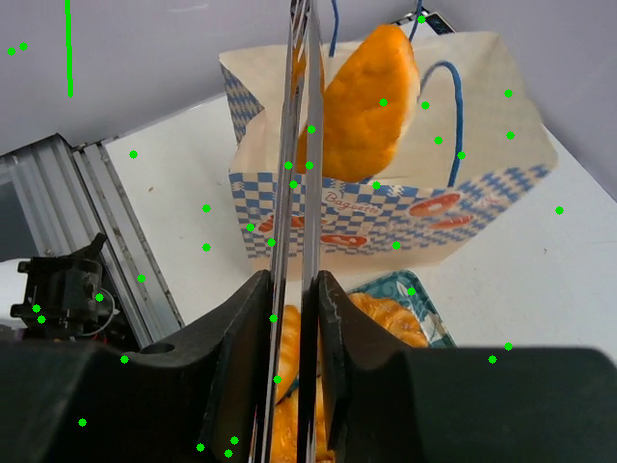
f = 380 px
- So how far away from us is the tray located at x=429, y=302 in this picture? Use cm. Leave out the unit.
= 53.6
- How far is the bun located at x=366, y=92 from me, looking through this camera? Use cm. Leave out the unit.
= 25.1
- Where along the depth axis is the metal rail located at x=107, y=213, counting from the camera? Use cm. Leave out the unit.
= 59.3
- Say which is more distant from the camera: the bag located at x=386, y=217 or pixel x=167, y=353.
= bag located at x=386, y=217
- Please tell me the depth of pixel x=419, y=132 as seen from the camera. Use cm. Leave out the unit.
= 52.1
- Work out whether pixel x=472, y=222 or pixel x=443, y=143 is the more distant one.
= pixel x=443, y=143
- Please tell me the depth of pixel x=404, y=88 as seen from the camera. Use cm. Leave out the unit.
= 24.4
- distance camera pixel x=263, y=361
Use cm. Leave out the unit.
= 12.5
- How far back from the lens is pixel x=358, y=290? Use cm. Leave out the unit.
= 54.4
